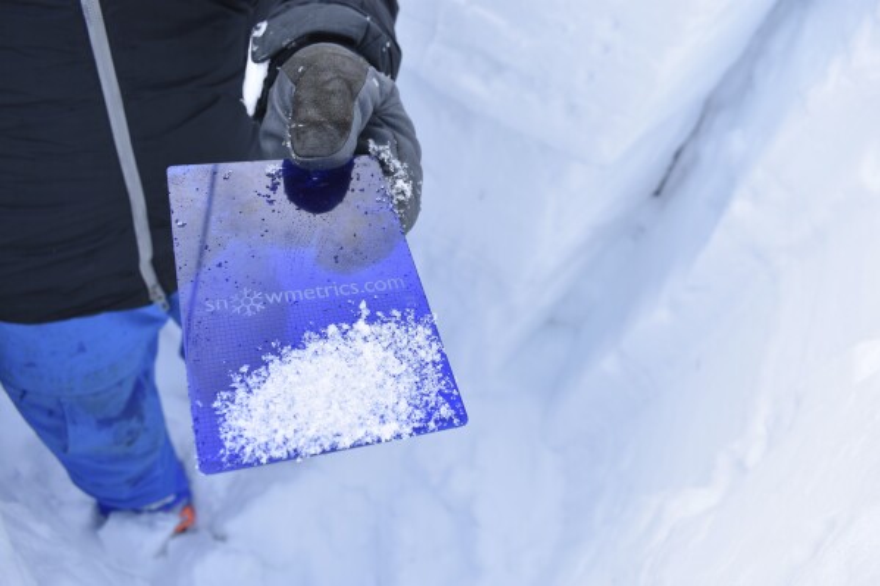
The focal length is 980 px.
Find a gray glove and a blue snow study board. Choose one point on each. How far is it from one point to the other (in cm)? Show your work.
Gray glove: pixel (343, 121), depth ~ 49.7 cm
Blue snow study board: pixel (285, 281), depth ~ 46.5 cm
Offset across the image ~ 8.5 cm
Depth offset = 49.7 - 46.5 = 3.2 cm
Distance = sqrt(offset across the image**2 + depth offset**2) = sqrt(8.5**2 + 3.2**2) = 9.1 cm
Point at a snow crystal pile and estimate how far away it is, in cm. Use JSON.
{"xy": [337, 389], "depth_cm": 44.3}
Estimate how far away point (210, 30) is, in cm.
59.0
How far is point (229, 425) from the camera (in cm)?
42.2
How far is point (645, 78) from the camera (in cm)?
68.7
